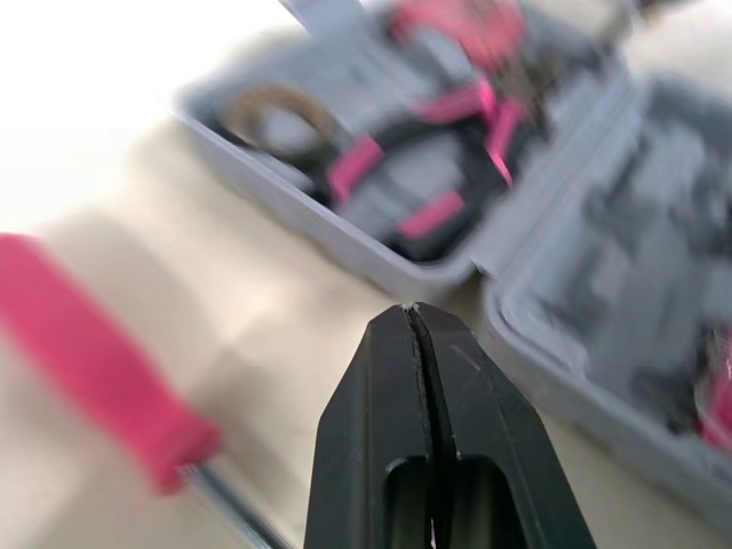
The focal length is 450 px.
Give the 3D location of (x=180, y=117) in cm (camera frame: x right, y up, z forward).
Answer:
(-7.1, 6.0, 16.5)

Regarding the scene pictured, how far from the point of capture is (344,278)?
141 mm

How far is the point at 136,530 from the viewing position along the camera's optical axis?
3.80 inches

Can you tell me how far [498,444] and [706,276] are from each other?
0.456 ft

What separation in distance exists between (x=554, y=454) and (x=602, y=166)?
150 millimetres

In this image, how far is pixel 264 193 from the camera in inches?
5.92

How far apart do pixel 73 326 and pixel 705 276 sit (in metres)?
0.20

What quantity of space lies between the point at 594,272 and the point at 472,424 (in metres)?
0.11

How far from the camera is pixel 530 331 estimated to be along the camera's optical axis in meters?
0.12

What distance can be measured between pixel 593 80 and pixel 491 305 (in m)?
0.15

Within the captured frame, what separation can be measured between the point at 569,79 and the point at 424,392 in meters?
0.20

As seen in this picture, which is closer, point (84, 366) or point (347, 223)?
point (84, 366)

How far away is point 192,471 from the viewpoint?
10.4 centimetres

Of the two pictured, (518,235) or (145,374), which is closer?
(145,374)

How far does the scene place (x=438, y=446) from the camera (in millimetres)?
59

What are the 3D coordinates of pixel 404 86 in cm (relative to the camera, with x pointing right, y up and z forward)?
(1.5, 8.5, 19.9)

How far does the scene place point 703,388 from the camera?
11.7 centimetres

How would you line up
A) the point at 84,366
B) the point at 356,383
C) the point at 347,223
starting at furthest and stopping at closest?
1. the point at 347,223
2. the point at 84,366
3. the point at 356,383

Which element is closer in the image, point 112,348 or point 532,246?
point 112,348

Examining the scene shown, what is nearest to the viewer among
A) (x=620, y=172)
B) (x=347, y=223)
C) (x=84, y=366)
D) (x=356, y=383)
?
(x=356, y=383)

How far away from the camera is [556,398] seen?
123mm

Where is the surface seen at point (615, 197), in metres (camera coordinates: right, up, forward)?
(0.093, 0.030, 0.169)

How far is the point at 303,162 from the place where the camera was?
16.0 cm
